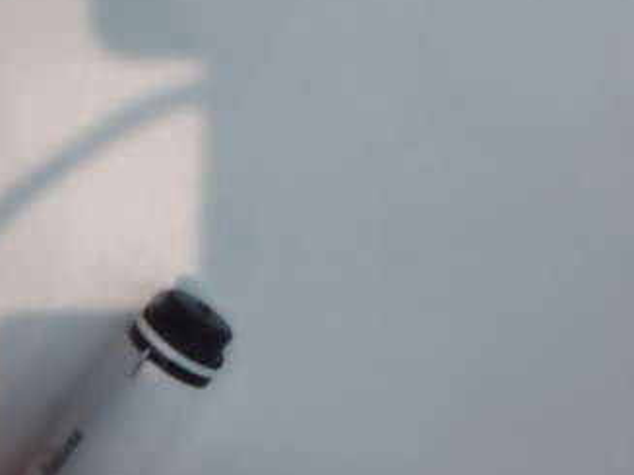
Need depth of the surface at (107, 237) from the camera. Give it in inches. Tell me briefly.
Around 5.7 inches.
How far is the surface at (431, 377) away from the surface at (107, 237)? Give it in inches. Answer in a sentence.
My estimate is 2.4 inches.
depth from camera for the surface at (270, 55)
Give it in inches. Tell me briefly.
5.7 inches from the camera.
